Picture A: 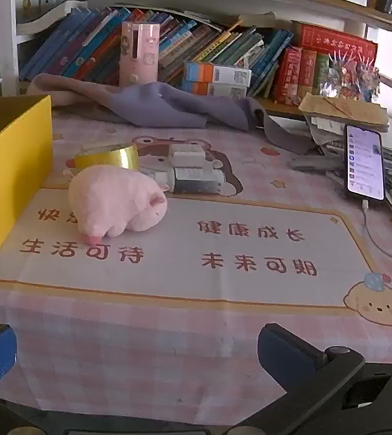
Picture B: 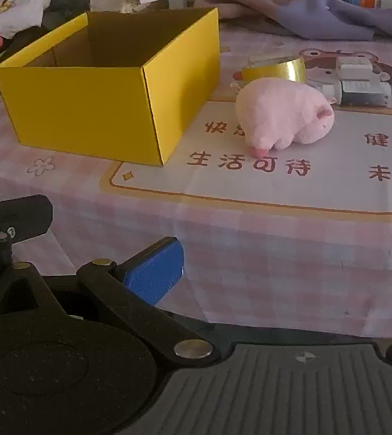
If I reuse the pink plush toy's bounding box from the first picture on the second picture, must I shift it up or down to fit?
Up.

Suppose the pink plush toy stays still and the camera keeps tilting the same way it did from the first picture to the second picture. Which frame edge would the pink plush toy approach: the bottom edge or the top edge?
The top edge.

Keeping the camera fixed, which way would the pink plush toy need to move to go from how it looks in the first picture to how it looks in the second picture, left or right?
Right.

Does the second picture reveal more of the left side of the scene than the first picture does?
Yes.

